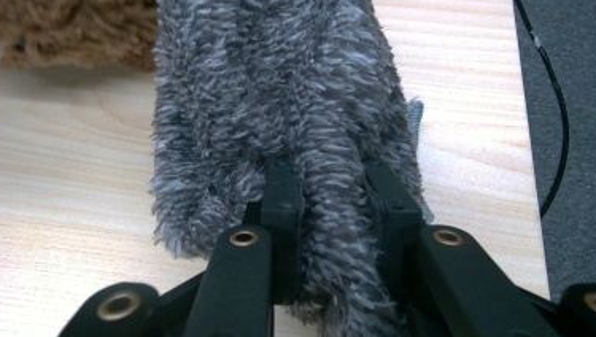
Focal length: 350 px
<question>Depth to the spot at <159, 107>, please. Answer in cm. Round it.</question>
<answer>Approximately 11 cm.</answer>
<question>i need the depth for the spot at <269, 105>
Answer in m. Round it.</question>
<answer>Approximately 0.10 m.</answer>
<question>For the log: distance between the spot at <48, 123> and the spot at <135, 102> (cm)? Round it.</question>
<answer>Approximately 4 cm.</answer>
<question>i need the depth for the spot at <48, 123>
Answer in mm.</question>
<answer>Approximately 168 mm.</answer>
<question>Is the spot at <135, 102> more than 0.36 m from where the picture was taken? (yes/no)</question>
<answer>No.</answer>
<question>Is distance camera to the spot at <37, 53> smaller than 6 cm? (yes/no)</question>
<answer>No.</answer>
